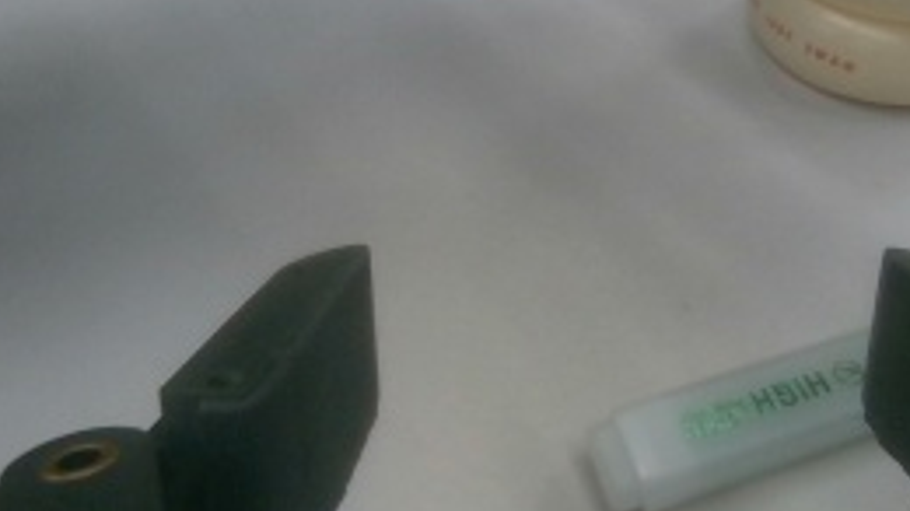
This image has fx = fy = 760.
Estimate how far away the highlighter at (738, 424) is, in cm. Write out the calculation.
Actual size ~ 2.3 cm
Edge pixels: (722, 377), (756, 476)
Size in the image = sqrt((756 - 722)**2 + (476 - 377)**2) = 105 px
Depth = focal length * actual size / size in the image = 760 * 2.3 / 105 = 16.6 cm
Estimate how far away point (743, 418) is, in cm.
17.5
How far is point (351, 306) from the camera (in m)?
0.09
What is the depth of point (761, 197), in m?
0.24
